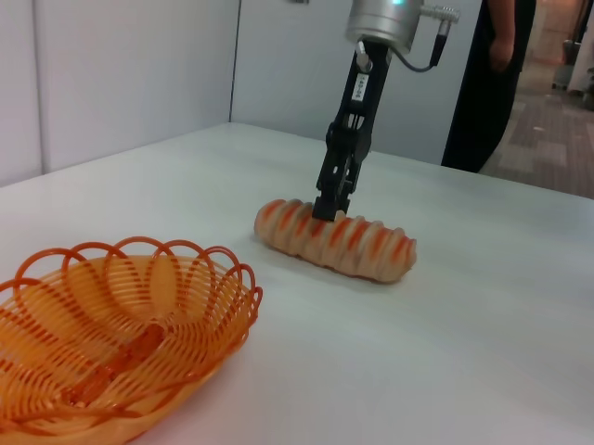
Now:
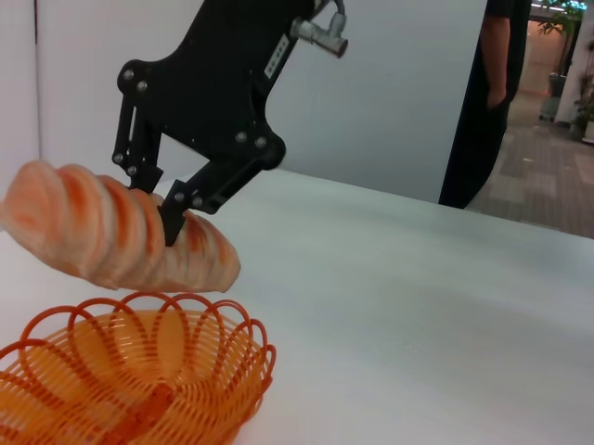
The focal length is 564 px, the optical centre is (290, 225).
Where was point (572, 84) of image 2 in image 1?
[586, 51]
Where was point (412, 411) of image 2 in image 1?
[398, 353]
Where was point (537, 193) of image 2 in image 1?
[547, 162]
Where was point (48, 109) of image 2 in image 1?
[46, 65]
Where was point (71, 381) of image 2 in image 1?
[65, 319]
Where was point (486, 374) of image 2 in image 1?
[474, 322]
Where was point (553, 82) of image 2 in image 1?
[567, 50]
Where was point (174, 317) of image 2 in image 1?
[166, 263]
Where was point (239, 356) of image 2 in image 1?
[229, 299]
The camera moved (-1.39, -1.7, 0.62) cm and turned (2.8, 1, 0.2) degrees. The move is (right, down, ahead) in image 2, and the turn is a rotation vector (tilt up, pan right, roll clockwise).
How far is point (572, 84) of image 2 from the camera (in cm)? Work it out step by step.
Same point in image 1: (586, 51)
Lens distortion: small
Without the rotation = (586, 51) rotated by (-2.8, -1, -0.2) degrees = (569, 81)
Shift in x = 569 − 572 = -3 px, too small to triangulate
Estimated depth ≈ 443.6 cm
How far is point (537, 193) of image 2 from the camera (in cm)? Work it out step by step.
Same point in image 1: (547, 162)
Lens distortion: small
Without the rotation = (547, 162) rotated by (-2.8, -1, -0.2) degrees = (534, 189)
Shift in y = 189 − 193 = -4 px, too small to triangulate
Estimated depth ≈ 294.2 cm
